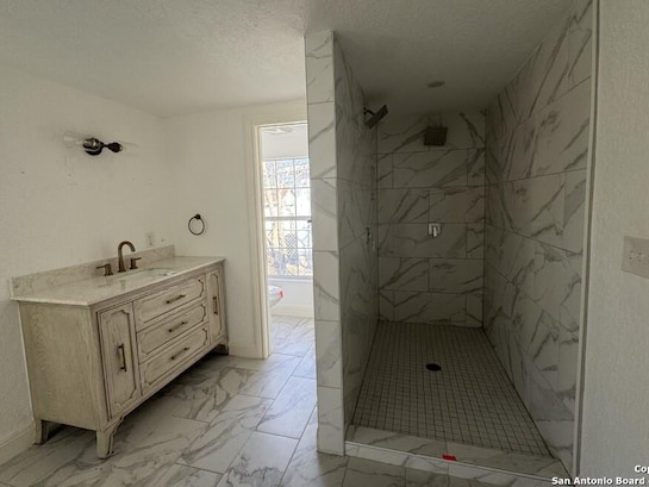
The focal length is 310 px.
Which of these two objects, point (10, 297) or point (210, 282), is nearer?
point (10, 297)

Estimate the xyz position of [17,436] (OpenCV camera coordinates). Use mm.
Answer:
(-1713, 1078, 1759)

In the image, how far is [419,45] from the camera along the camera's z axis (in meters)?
1.61

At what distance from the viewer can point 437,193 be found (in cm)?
307

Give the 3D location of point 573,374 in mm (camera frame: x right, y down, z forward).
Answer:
(1072, 564, 1291)

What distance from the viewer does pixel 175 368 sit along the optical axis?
2.21 m

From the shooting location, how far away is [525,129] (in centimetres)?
183

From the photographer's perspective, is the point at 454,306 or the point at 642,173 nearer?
the point at 642,173

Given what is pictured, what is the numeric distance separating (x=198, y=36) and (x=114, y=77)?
84cm

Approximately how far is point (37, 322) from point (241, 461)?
1357 mm

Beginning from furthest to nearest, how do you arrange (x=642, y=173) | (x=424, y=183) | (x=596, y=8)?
(x=424, y=183), (x=596, y=8), (x=642, y=173)

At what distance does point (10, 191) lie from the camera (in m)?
1.75

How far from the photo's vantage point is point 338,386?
160 centimetres

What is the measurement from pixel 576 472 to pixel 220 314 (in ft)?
8.15

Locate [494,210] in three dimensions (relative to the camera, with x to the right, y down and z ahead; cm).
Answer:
(147, -29, 259)

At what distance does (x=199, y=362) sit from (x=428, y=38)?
9.51ft

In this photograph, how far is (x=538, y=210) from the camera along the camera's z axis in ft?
5.39

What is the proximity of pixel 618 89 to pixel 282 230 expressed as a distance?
11.6 feet

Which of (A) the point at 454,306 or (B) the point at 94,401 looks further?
(A) the point at 454,306

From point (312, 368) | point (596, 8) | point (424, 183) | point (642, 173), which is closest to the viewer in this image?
point (642, 173)

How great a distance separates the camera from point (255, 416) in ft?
6.54

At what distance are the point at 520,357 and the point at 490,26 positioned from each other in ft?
6.15

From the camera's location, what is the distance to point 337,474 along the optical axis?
1.52 metres
